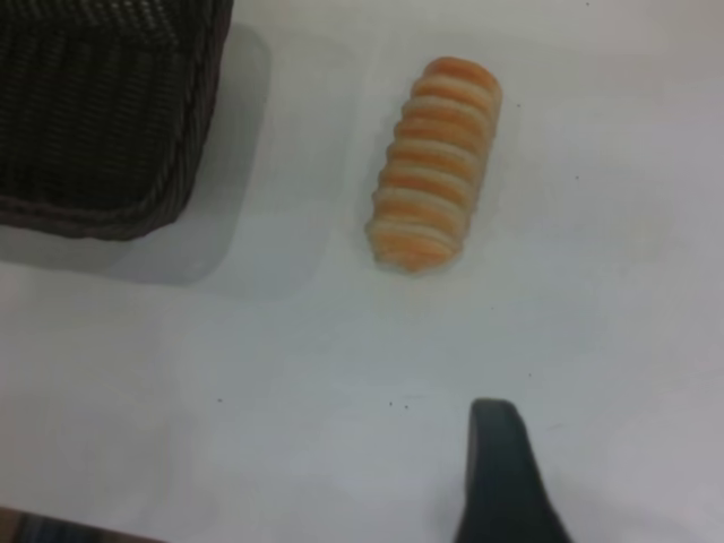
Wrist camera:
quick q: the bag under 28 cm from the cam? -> The camera can't see the bag from here.
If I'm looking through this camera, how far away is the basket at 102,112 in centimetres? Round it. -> 48 cm
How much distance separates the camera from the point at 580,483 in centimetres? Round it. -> 40 cm
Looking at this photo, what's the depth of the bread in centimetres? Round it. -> 42 cm
